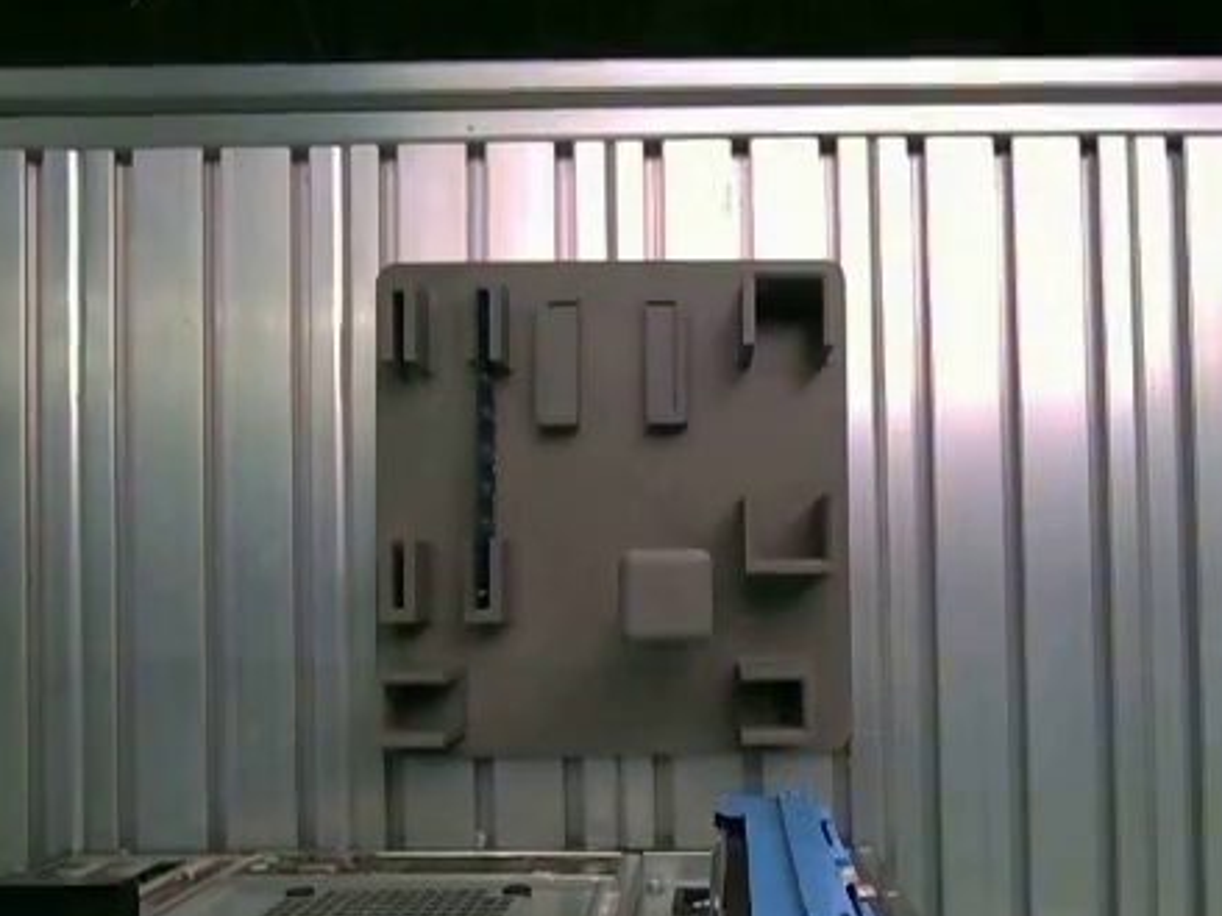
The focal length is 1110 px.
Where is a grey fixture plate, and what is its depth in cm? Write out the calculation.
Position in the image: (616, 463)
Edge pixels: (610, 266), (616, 753)
Apparent size = sqrt((616 - 610)**2 + (753 - 266)**2) = 487 px
True size ~ 21.3 cm
Depth = focal length * true size / apparent size = 1110 * 21.3 / 487 = 48.5 cm
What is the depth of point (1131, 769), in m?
0.493
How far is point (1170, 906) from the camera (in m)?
0.493
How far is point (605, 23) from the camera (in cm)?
130.4
